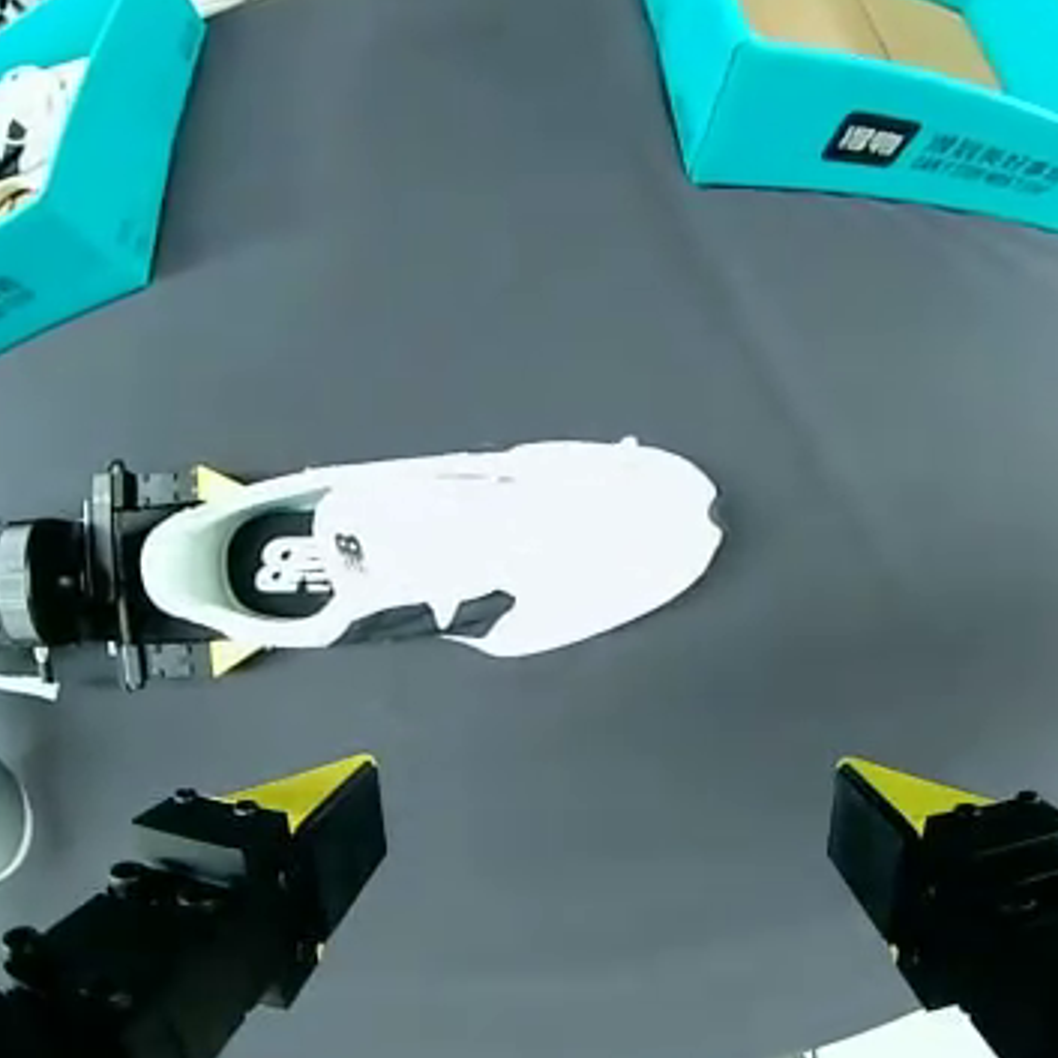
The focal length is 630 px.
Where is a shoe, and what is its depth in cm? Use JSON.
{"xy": [534, 549], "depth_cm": 29.3}
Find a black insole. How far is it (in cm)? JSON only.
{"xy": [295, 597], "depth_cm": 31.0}
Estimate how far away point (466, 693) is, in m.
0.353
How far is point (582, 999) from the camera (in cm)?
35.0
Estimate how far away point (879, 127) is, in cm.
30.7
